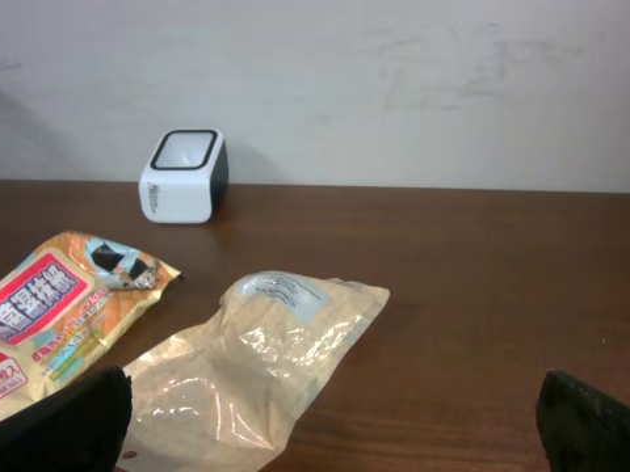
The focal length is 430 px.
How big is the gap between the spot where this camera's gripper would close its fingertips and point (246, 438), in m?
0.20

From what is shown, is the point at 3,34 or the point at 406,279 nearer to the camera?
the point at 406,279

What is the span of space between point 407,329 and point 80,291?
273mm

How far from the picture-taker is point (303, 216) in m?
0.55

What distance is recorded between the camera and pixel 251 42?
0.55 meters

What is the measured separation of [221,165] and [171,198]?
0.272 feet

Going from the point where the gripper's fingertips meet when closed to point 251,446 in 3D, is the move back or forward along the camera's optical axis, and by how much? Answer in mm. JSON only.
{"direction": "forward", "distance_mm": 170}

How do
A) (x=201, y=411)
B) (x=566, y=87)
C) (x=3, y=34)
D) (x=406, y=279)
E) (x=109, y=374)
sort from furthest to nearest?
(x=3, y=34) > (x=566, y=87) > (x=406, y=279) > (x=201, y=411) > (x=109, y=374)

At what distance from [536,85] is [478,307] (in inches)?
12.70

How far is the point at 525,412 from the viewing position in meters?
0.28

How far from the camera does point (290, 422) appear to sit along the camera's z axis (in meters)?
0.28

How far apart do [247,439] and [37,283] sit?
21.2 centimetres

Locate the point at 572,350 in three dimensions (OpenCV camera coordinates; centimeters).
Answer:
(20.2, 9.0, 32.3)

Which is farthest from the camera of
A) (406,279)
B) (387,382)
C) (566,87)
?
(566,87)

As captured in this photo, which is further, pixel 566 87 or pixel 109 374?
pixel 566 87

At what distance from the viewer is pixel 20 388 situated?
288 millimetres

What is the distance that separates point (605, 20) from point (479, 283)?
0.35 m

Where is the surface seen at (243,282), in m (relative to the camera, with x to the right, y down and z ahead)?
(-0.060, 0.039, 0.364)

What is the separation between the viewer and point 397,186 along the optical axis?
2.041ft

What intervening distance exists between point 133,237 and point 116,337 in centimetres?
18.9

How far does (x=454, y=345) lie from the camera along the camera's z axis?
0.34 meters

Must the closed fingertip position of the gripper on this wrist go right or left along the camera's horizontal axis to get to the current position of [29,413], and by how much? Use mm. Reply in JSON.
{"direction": "left", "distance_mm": 50}

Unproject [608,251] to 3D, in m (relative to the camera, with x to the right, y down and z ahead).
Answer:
(0.318, 0.016, 0.445)

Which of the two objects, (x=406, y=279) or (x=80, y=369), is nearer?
(x=80, y=369)

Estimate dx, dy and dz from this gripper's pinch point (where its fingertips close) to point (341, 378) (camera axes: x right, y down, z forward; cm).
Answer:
(1.6, 7.0, 21.9)

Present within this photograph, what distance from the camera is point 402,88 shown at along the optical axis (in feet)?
1.81

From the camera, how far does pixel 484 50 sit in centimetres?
51.2
